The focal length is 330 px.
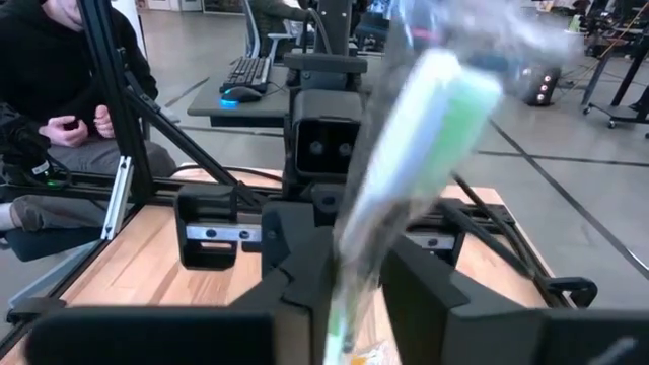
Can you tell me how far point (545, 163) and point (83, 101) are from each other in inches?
129.31

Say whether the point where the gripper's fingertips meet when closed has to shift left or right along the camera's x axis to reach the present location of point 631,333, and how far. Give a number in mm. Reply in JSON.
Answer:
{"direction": "right", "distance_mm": 22}

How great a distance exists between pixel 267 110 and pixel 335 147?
0.798 m

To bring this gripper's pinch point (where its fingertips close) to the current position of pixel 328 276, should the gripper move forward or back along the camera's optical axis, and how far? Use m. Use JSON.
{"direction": "back", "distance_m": 0.026}

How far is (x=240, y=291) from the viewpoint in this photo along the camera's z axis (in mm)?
485

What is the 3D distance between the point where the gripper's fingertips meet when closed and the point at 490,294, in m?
0.051

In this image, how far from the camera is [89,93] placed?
40.62 inches

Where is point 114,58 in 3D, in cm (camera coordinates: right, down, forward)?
(-32.4, -19.2, 50.1)

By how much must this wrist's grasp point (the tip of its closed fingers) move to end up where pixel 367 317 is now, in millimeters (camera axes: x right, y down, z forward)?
(49, 170, 351)

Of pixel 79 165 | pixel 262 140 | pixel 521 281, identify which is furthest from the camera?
pixel 262 140

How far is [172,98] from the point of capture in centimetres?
311.3

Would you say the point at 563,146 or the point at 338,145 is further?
the point at 563,146

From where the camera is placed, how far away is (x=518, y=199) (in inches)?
94.02

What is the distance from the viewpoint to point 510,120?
3799 millimetres

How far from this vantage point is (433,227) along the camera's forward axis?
21.4 centimetres

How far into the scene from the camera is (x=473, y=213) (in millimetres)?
672

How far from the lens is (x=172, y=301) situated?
0.462 m

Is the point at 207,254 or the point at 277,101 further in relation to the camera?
the point at 277,101

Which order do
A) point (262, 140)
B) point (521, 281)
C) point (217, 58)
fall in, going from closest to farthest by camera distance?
1. point (521, 281)
2. point (262, 140)
3. point (217, 58)

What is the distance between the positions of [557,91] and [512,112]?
3.954ft

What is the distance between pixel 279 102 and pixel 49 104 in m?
0.691

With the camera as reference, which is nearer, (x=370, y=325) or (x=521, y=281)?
(x=370, y=325)

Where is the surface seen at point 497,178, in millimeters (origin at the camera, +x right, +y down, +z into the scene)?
(1374, -36, 2615)

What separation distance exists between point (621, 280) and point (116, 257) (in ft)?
7.641

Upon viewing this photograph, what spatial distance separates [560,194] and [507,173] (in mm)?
394

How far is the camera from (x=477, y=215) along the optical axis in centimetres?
66.9

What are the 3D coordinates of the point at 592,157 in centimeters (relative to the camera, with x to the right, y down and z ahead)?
(251.5, -24.2, 306.6)
